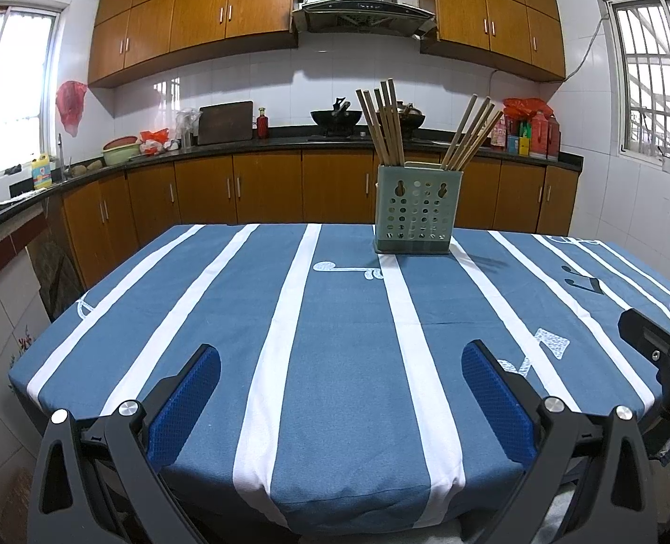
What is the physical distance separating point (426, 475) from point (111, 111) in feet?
9.49

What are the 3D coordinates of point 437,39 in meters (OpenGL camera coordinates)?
(0.641, 1.468, -1.319)

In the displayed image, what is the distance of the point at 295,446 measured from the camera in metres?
0.18

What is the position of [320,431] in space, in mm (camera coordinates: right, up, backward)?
(-11, -117, -191)

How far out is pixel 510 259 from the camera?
0.46 metres

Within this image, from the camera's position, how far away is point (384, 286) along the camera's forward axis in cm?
37.9

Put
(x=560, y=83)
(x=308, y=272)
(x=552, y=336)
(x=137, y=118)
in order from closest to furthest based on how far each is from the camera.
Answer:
(x=552, y=336) < (x=308, y=272) < (x=560, y=83) < (x=137, y=118)

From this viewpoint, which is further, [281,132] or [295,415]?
[281,132]

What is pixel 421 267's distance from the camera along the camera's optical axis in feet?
1.41

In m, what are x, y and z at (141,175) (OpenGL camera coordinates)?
(-1.189, 0.576, -1.427)

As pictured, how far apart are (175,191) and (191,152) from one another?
256mm

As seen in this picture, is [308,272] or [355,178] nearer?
[308,272]

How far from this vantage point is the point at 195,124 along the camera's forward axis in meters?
1.75

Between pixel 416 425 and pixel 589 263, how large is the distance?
1.848ft

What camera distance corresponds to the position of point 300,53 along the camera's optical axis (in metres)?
1.63

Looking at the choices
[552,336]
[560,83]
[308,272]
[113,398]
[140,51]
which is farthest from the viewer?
[560,83]

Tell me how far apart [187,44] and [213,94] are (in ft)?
1.65

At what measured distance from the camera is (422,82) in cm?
173.0

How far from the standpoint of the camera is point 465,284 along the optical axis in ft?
1.25

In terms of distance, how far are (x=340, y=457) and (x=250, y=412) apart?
0.08m

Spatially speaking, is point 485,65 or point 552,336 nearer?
point 552,336

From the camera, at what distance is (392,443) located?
18.0 centimetres

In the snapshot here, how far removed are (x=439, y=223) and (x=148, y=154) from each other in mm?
2078
